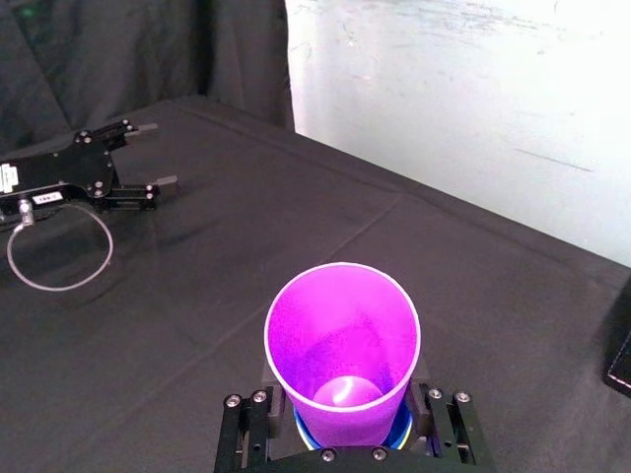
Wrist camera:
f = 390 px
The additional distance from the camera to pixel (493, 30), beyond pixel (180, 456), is 0.333 metres.
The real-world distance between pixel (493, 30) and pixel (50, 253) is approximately 0.707 metres.
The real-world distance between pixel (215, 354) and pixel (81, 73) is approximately 0.646 metres.
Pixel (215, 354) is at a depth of 0.341 metres.
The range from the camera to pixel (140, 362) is 0.339 metres.
